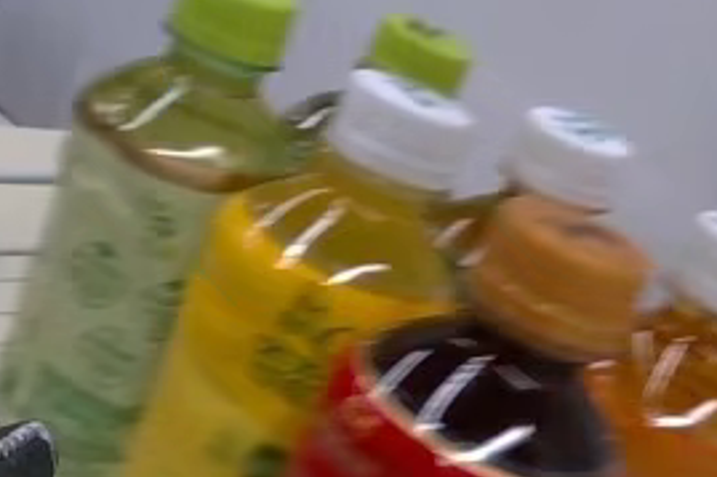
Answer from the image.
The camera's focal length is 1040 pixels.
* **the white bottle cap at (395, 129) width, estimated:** 3cm
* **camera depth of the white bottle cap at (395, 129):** 24cm
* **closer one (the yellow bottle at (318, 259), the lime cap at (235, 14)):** The yellow bottle
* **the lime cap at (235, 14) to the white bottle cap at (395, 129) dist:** 7cm
